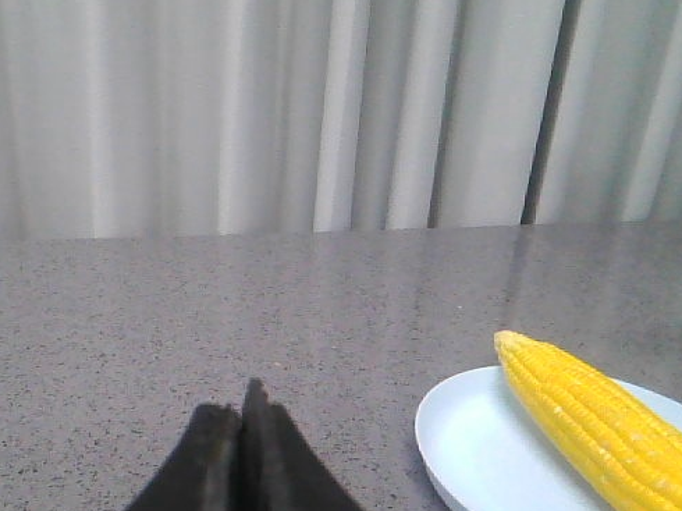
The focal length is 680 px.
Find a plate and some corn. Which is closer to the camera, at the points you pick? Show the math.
Plate: at (497, 474), depth ≈ 37.8 cm
Corn: at (629, 454), depth ≈ 33.6 cm
Depths: 33.6 < 37.8
Answer: corn
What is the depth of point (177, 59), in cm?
68.1
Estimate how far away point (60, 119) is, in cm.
67.9
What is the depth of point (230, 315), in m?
0.557
